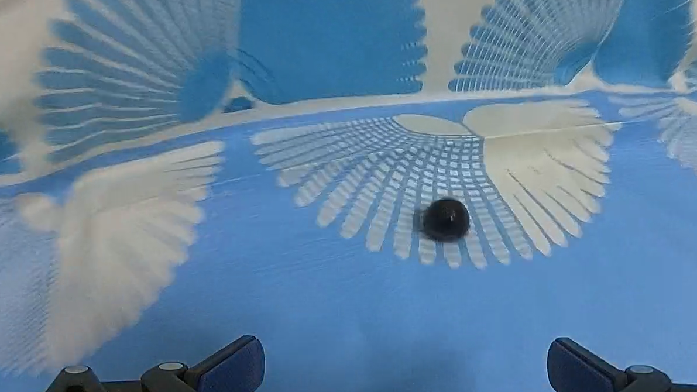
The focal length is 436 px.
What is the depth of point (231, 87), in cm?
25.4
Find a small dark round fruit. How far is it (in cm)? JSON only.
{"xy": [446, 220], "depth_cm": 24.5}
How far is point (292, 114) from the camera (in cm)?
28.5
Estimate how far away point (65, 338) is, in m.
0.19
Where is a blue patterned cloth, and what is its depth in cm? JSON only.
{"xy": [362, 325], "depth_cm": 22.0}
